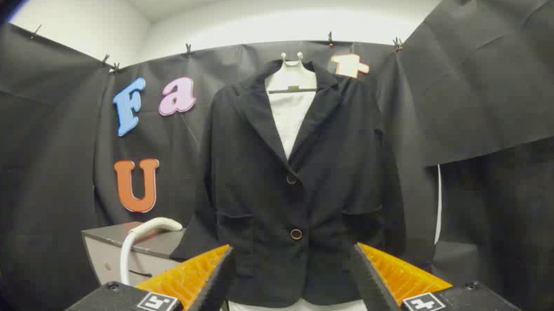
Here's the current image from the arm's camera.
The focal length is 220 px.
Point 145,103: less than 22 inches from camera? no
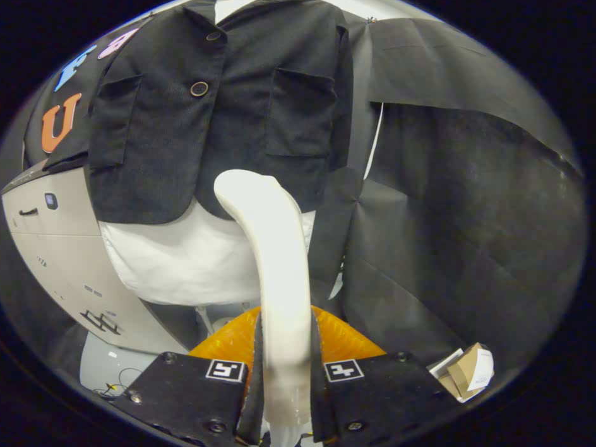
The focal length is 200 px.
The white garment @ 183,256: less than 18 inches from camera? yes
